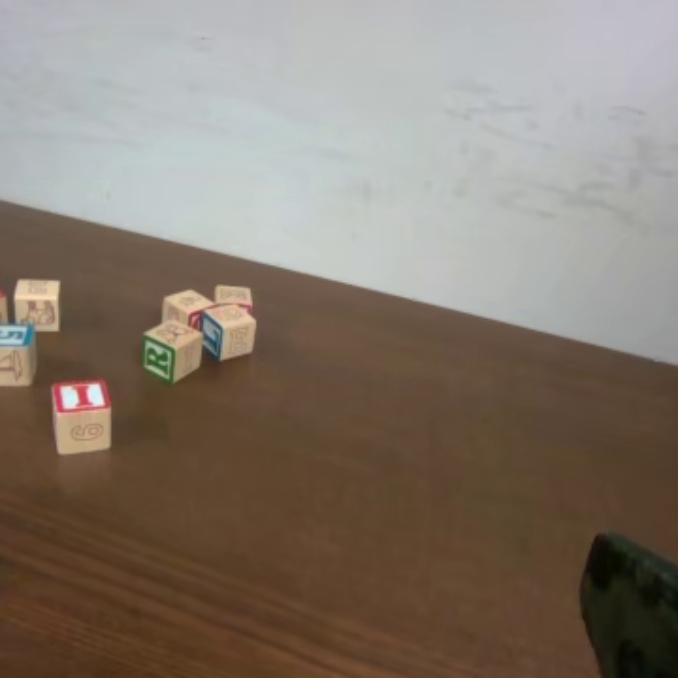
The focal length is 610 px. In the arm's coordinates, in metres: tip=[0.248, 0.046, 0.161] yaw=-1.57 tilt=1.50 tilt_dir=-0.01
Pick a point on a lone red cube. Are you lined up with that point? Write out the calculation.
Lone red cube: pixel (81, 415)
Where the gripper would land if it went straight down: below the image
Gap right in the image ≈ -0.096 m
Gap up in the image ≈ 0.212 m
Image right, in the arm's axes = (cos(yaw), sin(yaw)) = (cos(-1.57), sin(-1.57)) = (0.001, -1.000)
Image up, in the arm's axes = (-sin(yaw), cos(yaw)) = (1.000, 0.001)
Move = gap right × image right + gap up × image up = -0.096 × (0.001, -1.000) + 0.212 × (1.000, 0.001) = (0.212, 0.096) m
Goal = tip + move = (0.248, 0.046) + (0.212, 0.096) = (0.460, 0.142) m
Length of the move = √(0.212² + 0.096²) = 0.233 m
Lined up (within 0.02 m)? 0.233 ≥ 0.02, so no
